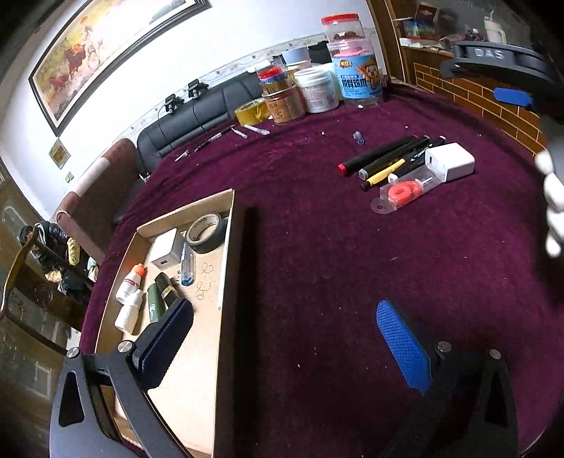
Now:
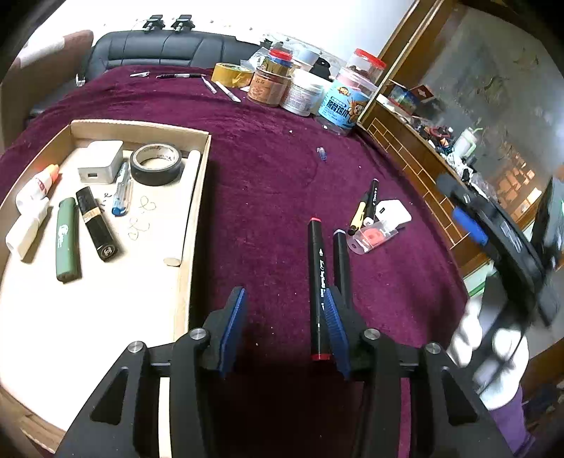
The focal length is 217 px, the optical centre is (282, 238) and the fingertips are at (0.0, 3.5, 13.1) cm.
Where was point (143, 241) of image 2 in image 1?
[207, 298]
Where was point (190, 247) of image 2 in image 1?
[222, 294]
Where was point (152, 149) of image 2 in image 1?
[201, 222]
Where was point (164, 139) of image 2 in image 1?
[205, 210]
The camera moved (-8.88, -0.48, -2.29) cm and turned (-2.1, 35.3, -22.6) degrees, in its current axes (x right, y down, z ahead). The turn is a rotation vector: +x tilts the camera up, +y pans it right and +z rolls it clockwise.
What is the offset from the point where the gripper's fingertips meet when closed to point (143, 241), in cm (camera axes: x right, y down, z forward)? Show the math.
In image 1: (207, 298)
Lens distortion: large, but it has little effect on this depth
Corrected for the turn = (207, 298) rotated by (2.1, -35.3, 22.6) degrees = (-50, 233)
Disparity in x = -50 − 143 = -193 px
Pixels from centre = -50 − 282 = -332 px
Depth = (focal length × move right − pixels from centre × move ahead) / disparity = (217 × (-8.88) − (-332) × (-2.29)) / (-193) = (-1926.96 − 760.28) / (-193) = -2687.24 / (-193) = 13.9 cm
Right of the camera ≈ -10.5 cm
Down from the camera ≈ 0.3 cm
From the fingertips = (right, down, depth) − fingertips = (-10.5, 0.3, 13.9) − (0.0, 3.5, 13.1) = (-10.5, -3.2, 0.8) cm
Between the fingers? no
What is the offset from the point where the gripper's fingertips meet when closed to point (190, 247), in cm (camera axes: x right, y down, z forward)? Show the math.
In image 1: (222, 294)
Lens distortion: small
Corrected for the turn = (222, 294) rotated by (2.1, -35.3, 22.6) degrees = (-9, 235)
Disparity in x = -9 − 190 = -199 px
Pixels from centre = -9 − 282 = -291 px
Depth = (focal length × move right − pixels from centre × move ahead) / disparity = (217 × (-8.88) − (-291) × (-2.29)) / (-199) = (-1926.96 − 666.39) / (-199) = -2593.35 / (-199) = 13.0 cm
Right of the camera ≈ -5.9 cm
Down from the camera ≈ 0.6 cm
From the fingertips = (right, down, depth) − fingertips = (-5.9, 0.6, 13.0) − (0.0, 3.5, 13.1) = (-5.9, -2.9, -0.1) cm
Between the fingers? no
